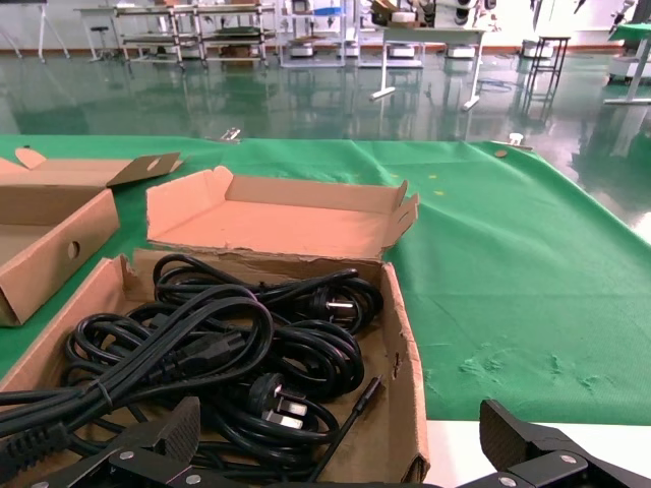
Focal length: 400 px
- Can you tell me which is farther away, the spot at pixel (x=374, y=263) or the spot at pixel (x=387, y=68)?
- the spot at pixel (x=387, y=68)
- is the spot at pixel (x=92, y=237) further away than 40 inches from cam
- no
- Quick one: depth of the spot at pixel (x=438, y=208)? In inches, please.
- 20.1 inches
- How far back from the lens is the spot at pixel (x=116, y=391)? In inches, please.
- 8.5 inches
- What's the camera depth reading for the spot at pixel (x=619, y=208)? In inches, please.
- 73.8 inches
